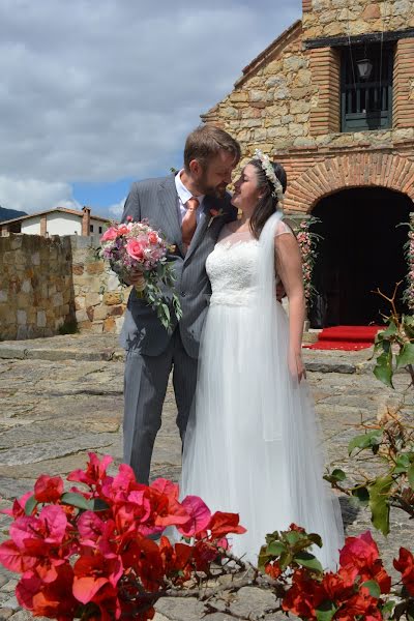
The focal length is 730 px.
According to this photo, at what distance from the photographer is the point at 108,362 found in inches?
367

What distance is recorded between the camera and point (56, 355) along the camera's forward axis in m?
9.57

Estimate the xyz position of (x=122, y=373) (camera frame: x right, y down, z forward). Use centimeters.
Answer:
(-96, 71, 823)

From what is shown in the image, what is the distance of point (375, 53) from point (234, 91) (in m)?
2.42

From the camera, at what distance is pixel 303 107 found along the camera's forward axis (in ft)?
40.0

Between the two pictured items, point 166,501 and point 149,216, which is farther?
point 149,216

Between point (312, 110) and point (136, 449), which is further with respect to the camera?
point (312, 110)

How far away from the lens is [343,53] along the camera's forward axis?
12.2 meters

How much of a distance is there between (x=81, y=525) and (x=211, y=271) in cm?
210

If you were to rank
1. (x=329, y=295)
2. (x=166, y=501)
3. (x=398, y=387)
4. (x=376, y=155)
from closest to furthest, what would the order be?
(x=166, y=501), (x=398, y=387), (x=376, y=155), (x=329, y=295)

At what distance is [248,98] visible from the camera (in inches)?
492

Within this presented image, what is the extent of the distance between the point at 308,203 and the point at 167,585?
11.2m

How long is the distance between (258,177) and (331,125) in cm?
951

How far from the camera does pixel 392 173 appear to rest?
11.6 m

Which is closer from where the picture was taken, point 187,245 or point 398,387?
point 187,245

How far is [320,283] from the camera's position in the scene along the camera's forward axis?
1361cm

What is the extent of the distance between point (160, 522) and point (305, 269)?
36.6 ft

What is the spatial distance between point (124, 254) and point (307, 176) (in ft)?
31.4

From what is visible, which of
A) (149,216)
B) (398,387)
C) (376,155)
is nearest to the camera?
(149,216)

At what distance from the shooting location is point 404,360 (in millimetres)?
1409

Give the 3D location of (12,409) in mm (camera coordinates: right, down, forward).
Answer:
(-1670, 850, 6246)

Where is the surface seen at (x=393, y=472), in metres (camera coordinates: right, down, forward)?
(0.36, 0.31, 1.38)

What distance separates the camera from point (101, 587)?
1.06m
